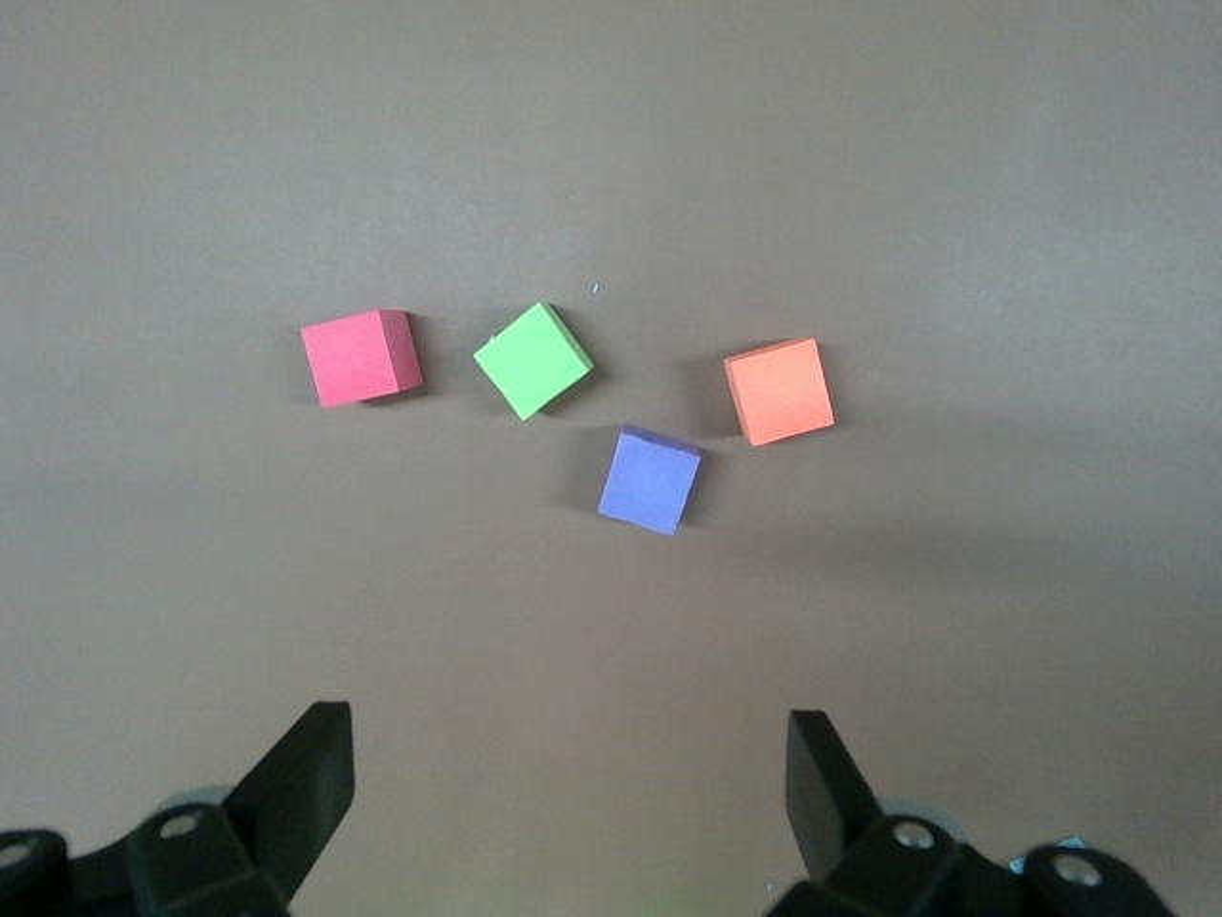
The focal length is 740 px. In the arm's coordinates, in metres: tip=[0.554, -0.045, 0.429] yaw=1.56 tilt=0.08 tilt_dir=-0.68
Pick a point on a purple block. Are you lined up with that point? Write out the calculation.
Purple block: at (652, 478)
Spot straight below the gripper: (628, 475)
Offset right in the picture ≈ 0.017 m
Offset up in the picture ≈ -0.003 m
Picture right, in the arm's axes = (cos(yaw), sin(yaw)) = (cos(1.56), sin(1.56)) = (0.011, 1.000)
Picture up, in the arm's axes = (-sin(yaw), cos(yaw)) = (-1.000, 0.011)
Move = offset right × picture right + offset up × picture up = 0.017 × (0.011, 1.000) + (-0.003) × (-1.000, 0.011) = (0.003, 0.017) m
Goal = tip + move = (0.554, -0.045) + (0.003, 0.017) = (0.557, -0.028) m
Distance to move = √(0.003² + 0.017²) = 0.017 m
Lined up (within 0.02 m)? 0.017 < 0.02, so yes
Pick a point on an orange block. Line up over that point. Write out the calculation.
Orange block: at (778, 386)
Spot straight below the gripper: (628, 475)
Offset right in the picture ≈ 0.104 m
Offset up in the picture ≈ 0.061 m
Picture right, in the arm's axes = (cos(yaw), sin(yaw)) = (cos(1.56), sin(1.56)) = (0.011, 1.000)
Picture up, in the arm's axes = (-sin(yaw), cos(yaw)) = (-1.000, 0.011)
Move = offset right × picture right + offset up × picture up = 0.104 × (0.011, 1.000) + 0.061 × (-1.000, 0.011) = (-0.060, 0.105) m
Goal = tip + move = (0.554, -0.045) + (-0.060, 0.105) = (0.494, 0.060) m
Distance to move = √((-0.060)² + 0.105²) = 0.121 m
Lined up to begin with (within 0.02 m)? 0.121 ≥ 0.02, so no
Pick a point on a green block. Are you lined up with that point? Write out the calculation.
Green block: at (531, 362)
Spot straight below the gripper: (628, 475)
Offset right in the picture ≈ -0.067 m
Offset up in the picture ≈ 0.082 m
Picture right, in the arm's axes = (cos(yaw), sin(yaw)) = (cos(1.56), sin(1.56)) = (0.011, 1.000)
Picture up, in the arm's axes = (-sin(yaw), cos(yaw)) = (-1.000, 0.011)
Move = offset right × picture right + offset up × picture up = -0.067 × (0.011, 1.000) + 0.082 × (-1.000, 0.011) = (-0.083, -0.066) m
Goal = tip + move = (0.554, -0.045) + (-0.083, -0.066) = (0.471, -0.111) m
Distance to move = √((-0.083)² + (-0.066)²) = 0.106 m
Lined up (within 0.02 m)? 0.106 ≥ 0.02, so no
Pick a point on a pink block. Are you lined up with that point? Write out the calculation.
Pink block: at (363, 354)
Spot straight below the gripper: (628, 475)
Offset right in the picture ≈ -0.186 m
Offset up in the picture ≈ 0.091 m
Picture right, in the arm's axes = (cos(yaw), sin(yaw)) = (cos(1.56), sin(1.56)) = (0.011, 1.000)
Picture up, in the arm's axes = (-sin(yaw), cos(yaw)) = (-1.000, 0.011)
Move = offset right × picture right + offset up × picture up = -0.186 × (0.011, 1.000) + 0.091 × (-1.000, 0.011) = (-0.093, -0.185) m
Goal = tip + move = (0.554, -0.045) + (-0.093, -0.185) = (0.461, -0.230) m
Distance to move = √((-0.093)² + (-0.185)²) = 0.207 m
Lined up (within 0.02 m)? 0.207 ≥ 0.02, so no
